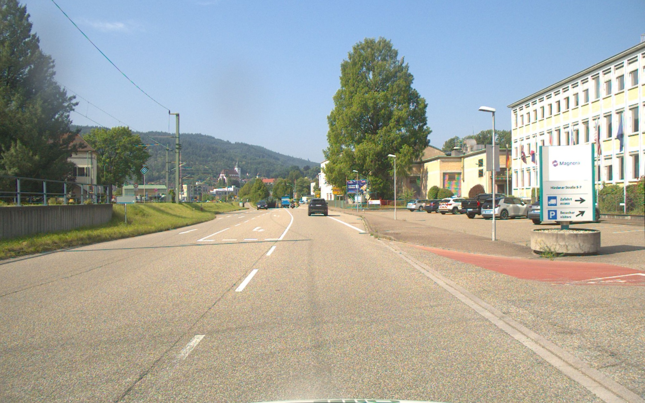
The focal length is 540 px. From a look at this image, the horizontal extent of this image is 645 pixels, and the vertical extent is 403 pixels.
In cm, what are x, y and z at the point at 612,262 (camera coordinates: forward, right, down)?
(1277, 672, 145)

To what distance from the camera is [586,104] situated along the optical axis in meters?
46.9

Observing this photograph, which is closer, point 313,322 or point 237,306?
point 313,322

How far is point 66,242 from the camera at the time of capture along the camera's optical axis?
18.4 meters

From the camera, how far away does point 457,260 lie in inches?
548

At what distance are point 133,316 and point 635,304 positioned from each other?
7033mm

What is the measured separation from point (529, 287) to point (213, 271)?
6.41 m

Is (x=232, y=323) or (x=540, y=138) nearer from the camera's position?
(x=232, y=323)

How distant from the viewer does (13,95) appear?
6006 cm

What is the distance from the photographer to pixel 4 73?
2282 inches

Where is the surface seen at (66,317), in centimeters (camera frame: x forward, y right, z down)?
(717, -345, 150)

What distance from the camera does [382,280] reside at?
34.6ft

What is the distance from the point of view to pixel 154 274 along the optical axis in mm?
11266

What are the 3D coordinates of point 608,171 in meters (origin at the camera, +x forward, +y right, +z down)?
(44.42, 23.02, -2.10)

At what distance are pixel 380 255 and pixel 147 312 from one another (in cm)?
886

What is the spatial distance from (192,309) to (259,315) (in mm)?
1087

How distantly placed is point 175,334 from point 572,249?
11669mm

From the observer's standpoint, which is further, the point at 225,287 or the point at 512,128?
the point at 512,128

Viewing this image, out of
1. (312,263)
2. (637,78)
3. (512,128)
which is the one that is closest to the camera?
(312,263)

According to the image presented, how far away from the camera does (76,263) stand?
13495 millimetres

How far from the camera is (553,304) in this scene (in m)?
7.97

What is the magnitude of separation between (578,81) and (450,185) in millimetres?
29772

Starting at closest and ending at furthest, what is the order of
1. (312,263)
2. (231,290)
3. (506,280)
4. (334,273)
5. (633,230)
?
(231,290) < (506,280) < (334,273) < (312,263) < (633,230)
